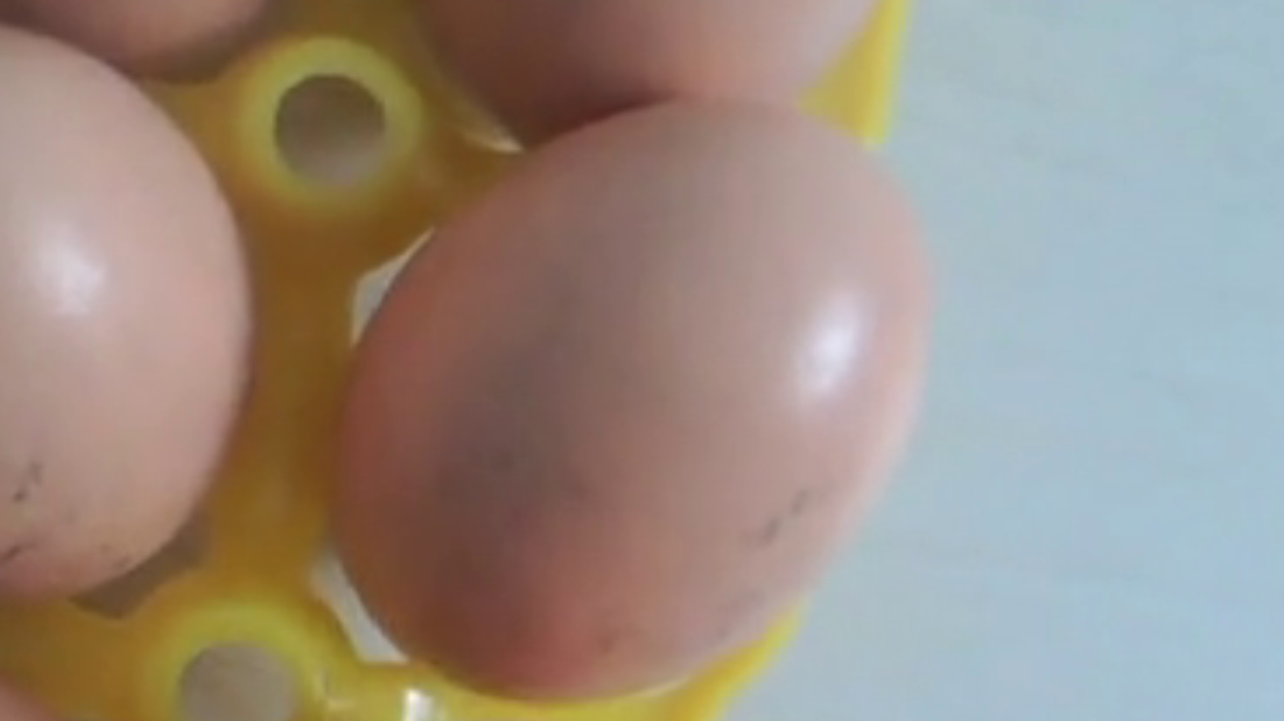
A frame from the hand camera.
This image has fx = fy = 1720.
estimated width of the brown egg at (638, 383) ... 40 millimeters
the brown egg at (638, 383) depth estimate ... 124 millimeters
